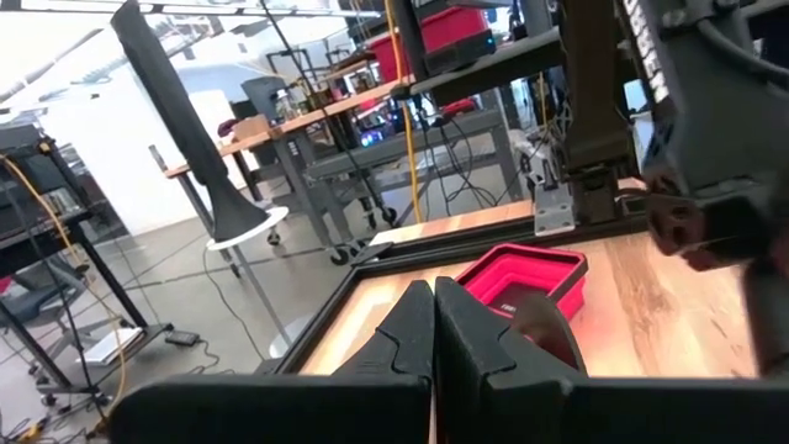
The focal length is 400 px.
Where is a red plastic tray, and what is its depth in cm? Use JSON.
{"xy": [519, 271], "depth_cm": 45.5}
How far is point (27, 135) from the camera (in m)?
2.028
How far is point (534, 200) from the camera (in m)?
0.662
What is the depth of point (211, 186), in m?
1.718
